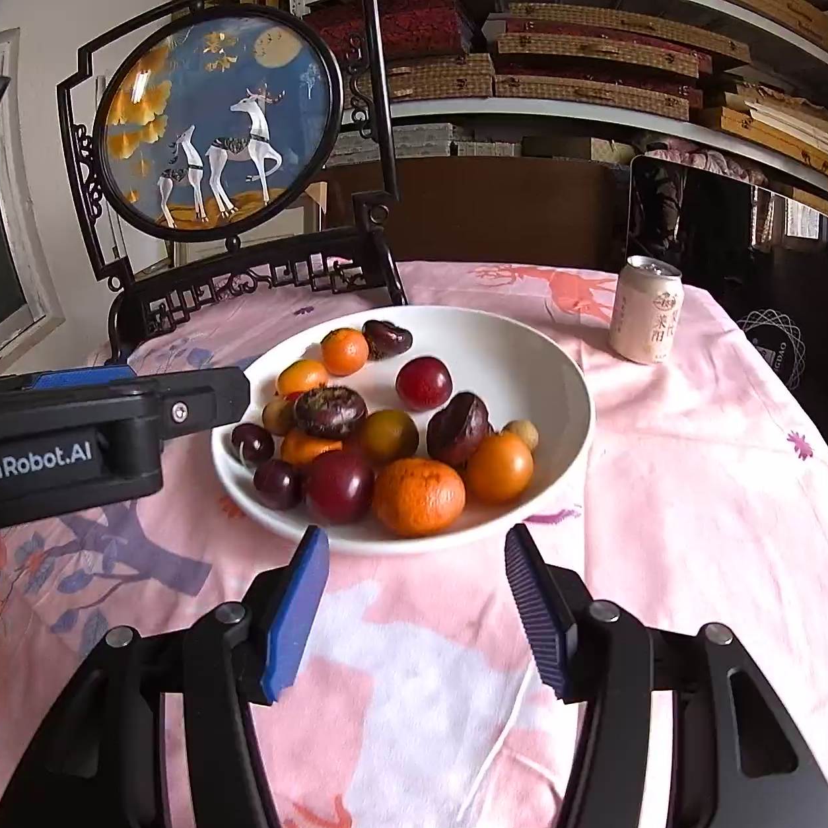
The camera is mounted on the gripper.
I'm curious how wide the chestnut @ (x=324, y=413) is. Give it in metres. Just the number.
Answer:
0.041
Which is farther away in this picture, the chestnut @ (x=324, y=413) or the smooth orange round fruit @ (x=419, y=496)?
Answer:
chestnut
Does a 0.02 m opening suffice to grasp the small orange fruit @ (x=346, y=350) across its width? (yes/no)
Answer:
no
